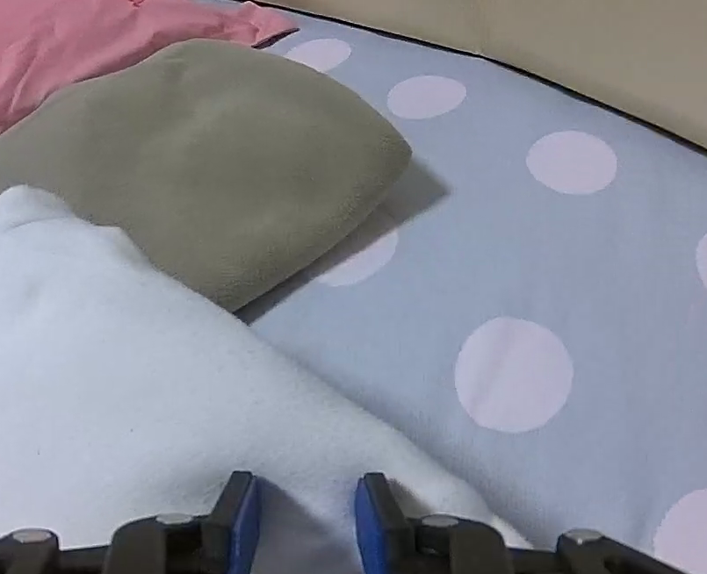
How far do you reckon the spot at pixel (331, 100) is from the pink pillow seen at (35, 36) (centimeters)? Roughly is fine.
42 centimeters
Quick one: depth of the spot at pixel (331, 100) (centimeters)? Roughly is fine.
49 centimeters
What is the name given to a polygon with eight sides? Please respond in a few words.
An octagon
Distance of the pink pillow seen at (35, 36) from the lens (centimeters)? Roughly is fine.
67 centimeters
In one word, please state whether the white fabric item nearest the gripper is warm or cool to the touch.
Indeterminable
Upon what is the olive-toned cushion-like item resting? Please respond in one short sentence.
It is resting on a light blue sheet with pale round spots.
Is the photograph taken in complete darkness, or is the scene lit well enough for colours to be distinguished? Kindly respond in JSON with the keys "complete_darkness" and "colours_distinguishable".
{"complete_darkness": false, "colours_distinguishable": true}
depth of the grey-green pillow seen at (193, 168)
(in centimeters) Roughly is fine.
46 centimeters
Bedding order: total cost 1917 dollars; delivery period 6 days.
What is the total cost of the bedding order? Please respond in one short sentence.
The total cost of the bedding order is 1917 dollars.
